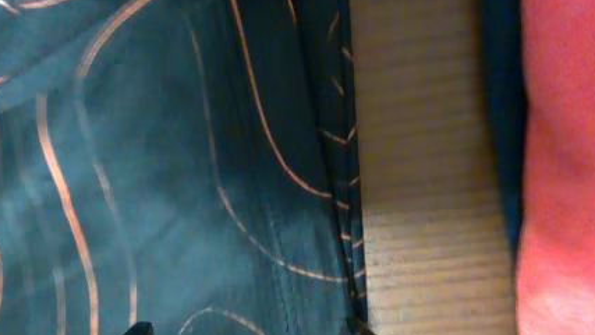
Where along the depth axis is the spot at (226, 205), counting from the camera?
approximately 12.1 centimetres
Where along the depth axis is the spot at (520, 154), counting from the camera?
approximately 12.3 centimetres
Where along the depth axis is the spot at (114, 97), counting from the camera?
approximately 11.3 centimetres
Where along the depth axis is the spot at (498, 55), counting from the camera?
approximately 11.8 centimetres
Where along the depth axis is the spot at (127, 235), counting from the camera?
approximately 12.2 centimetres
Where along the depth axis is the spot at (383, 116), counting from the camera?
approximately 12.0 centimetres
